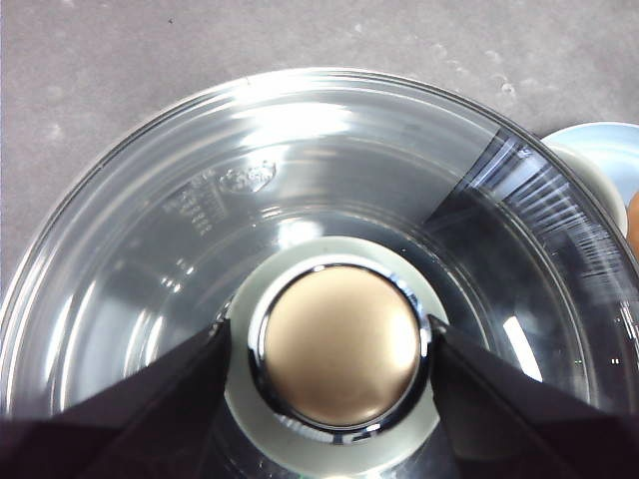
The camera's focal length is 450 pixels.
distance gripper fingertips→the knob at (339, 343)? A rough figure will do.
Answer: 2 centimeters, roughly.
